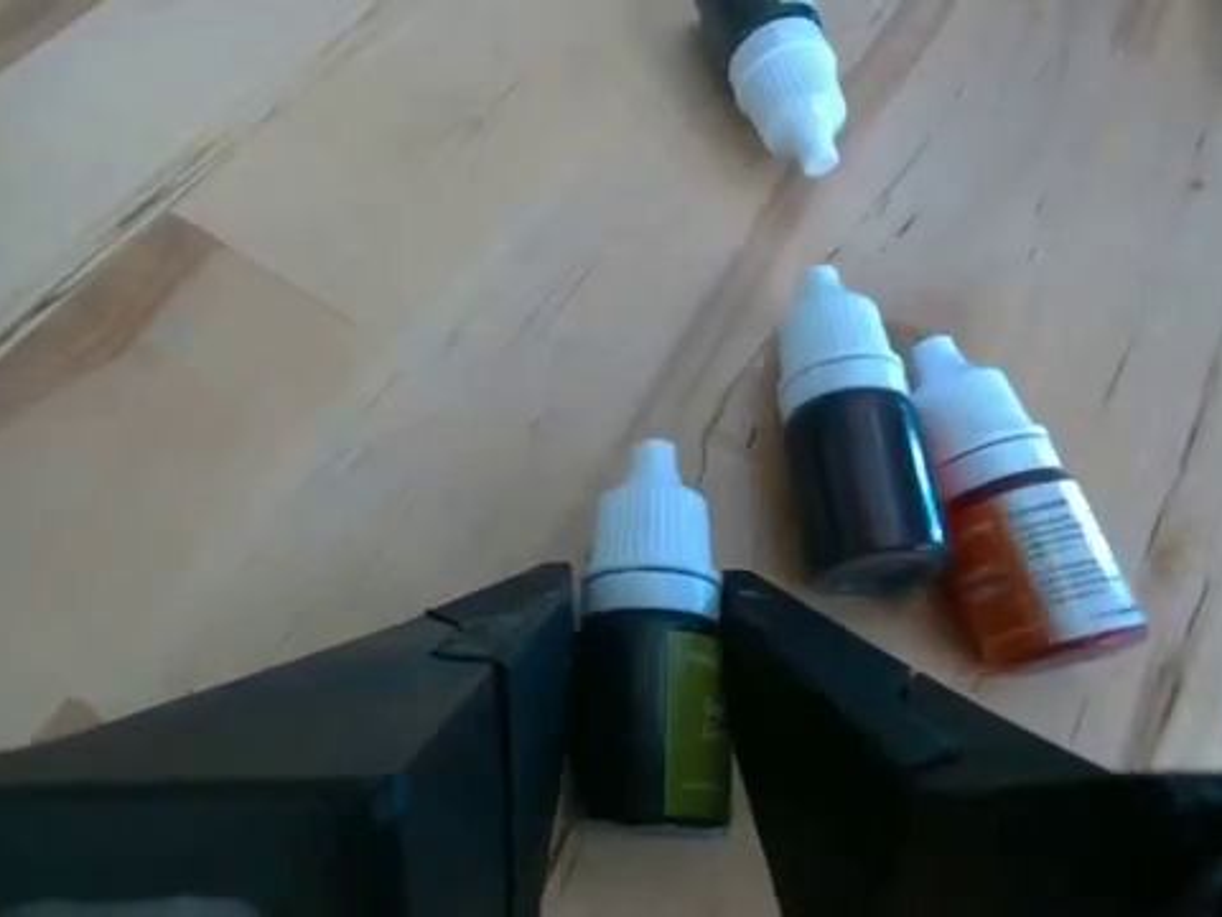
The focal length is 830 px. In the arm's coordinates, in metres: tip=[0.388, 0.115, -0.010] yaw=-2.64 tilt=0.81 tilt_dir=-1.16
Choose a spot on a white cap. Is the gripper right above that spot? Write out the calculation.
White cap: pixel (650, 520)
Going straight down, the gripper lands at: (654, 600)
Offset right in the image ≈ -0.004 m
Offset up in the image ≈ 0.005 m
Image right, in the arm's axes = (cos(yaw), sin(yaw)) = (cos(-2.64), sin(-2.64)) = (-0.877, -0.481)
Image up, in the arm's axes = (-sin(yaw), cos(yaw)) = (0.481, -0.877)
Move = offset right × image right + offset up × image up = -0.004 × (-0.877, -0.481) + 0.005 × (0.481, -0.877) = (0.006, -0.002) m
New position = tip + move = (0.388, 0.115) + (0.006, -0.002) = (0.394, 0.113) m
Distance to move = √(0.006² + (-0.002)²) = 0.006 m
Lined up (within 0.02 m)? 0.006 < 0.02, so yes
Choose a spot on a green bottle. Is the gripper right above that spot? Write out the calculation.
Green bottle: pixel (655, 714)
Going straight down, the gripper lands at: (654, 600)
Offset right in the image ≈ -0.004 m
Offset up in the image ≈ -0.017 m
Image right, in the arm's axes = (cos(yaw), sin(yaw)) = (cos(-2.64), sin(-2.64)) = (-0.877, -0.481)
Image up, in the arm's axes = (-sin(yaw), cos(yaw)) = (0.481, -0.877)
Move = offset right × image right + offset up × image up = -0.004 × (-0.877, -0.481) + (-0.017) × (0.481, -0.877) = (-0.005, 0.017) m
New position = tip + move = (0.388, 0.115) + (-0.005, 0.017) = (0.383, 0.132) m
Distance to move = √((-0.005)² + 0.017²) = 0.018 m
Lined up (within 0.02 m)? 0.018 < 0.02, so yes
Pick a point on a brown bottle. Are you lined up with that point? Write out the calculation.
Brown bottle: pixel (864, 459)
Going straight down, the gripper lands at: (654, 600)
Offset right in the image ≈ 0.023 m
Offset up in the image ≈ 0.013 m
Image right, in the arm's axes = (cos(yaw), sin(yaw)) = (cos(-2.64), sin(-2.64)) = (-0.877, -0.481)
Image up, in the arm's axes = (-sin(yaw), cos(yaw)) = (0.481, -0.877)
Move = offset right × image right + offset up × image up = 0.023 × (-0.877, -0.481) + 0.013 × (0.481, -0.877) = (-0.014, -0.022) m
New position = tip + move = (0.388, 0.115) + (-0.014, -0.022) = (0.374, 0.093) m
Distance to move = √((-0.014)² + (-0.022)²) = 0.026 m
Lined up (within 0.02 m)? 0.026 ≥ 0.02, so no
